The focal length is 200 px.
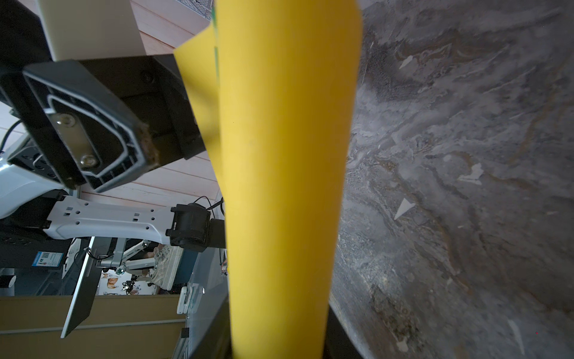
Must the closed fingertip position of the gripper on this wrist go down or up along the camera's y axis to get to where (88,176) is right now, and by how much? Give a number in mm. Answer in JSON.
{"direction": "up", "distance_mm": 51}

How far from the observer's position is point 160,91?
142mm

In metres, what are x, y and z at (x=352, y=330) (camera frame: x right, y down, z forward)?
(0.071, 0.131, 0.184)

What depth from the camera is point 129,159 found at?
0.320 ft

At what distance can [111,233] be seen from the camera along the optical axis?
0.368m

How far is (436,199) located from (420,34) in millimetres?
145

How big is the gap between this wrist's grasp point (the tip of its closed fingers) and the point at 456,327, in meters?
0.122

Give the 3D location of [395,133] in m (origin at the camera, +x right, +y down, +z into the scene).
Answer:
(0.112, -0.038, 0.188)

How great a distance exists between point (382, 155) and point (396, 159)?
15 millimetres

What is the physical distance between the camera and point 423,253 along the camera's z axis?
14.8cm

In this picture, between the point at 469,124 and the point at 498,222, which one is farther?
the point at 469,124

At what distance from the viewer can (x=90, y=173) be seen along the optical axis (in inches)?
4.31

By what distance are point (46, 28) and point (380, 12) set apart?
0.297m

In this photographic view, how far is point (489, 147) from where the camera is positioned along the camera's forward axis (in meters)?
0.129

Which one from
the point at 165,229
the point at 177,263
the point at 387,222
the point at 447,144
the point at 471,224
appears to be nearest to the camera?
the point at 471,224

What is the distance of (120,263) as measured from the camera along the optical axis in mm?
823

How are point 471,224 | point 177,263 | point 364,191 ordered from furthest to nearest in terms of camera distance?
point 177,263 → point 364,191 → point 471,224

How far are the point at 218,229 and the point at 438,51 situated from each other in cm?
43.8

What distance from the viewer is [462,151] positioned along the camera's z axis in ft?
0.461

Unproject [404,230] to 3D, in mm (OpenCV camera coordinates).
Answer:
(105, 40, 163)

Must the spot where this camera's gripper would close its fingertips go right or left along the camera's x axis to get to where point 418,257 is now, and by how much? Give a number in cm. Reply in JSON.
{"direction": "right", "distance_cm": 10.7}

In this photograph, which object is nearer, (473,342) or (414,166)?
(473,342)

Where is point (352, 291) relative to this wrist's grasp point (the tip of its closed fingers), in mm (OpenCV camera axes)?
(73, 52, 98)

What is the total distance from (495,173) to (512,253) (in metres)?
0.044

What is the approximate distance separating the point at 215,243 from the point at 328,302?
42.7 centimetres

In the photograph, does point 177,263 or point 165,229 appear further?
point 177,263

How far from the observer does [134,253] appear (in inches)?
34.21
